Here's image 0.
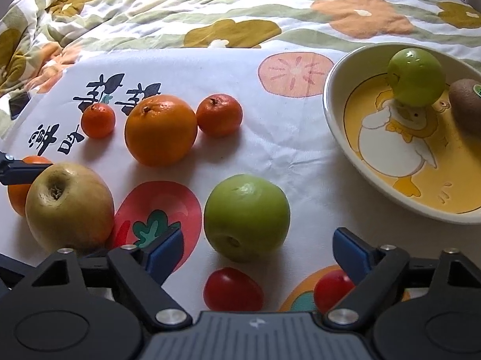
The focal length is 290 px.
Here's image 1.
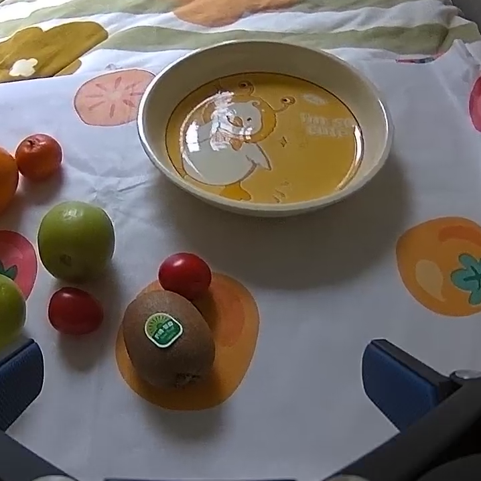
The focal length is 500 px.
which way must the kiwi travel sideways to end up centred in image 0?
left
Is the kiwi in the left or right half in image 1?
left
